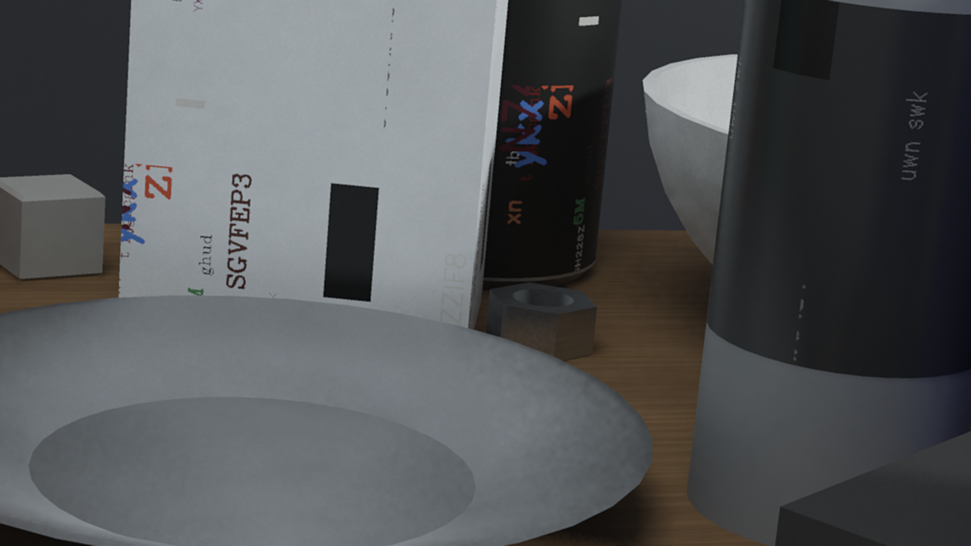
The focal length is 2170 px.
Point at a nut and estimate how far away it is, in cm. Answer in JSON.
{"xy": [544, 318], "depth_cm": 56.5}
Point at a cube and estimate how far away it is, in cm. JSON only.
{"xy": [51, 227], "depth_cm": 59.7}
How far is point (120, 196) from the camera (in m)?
0.95
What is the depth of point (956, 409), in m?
0.45
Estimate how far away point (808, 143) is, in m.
0.44
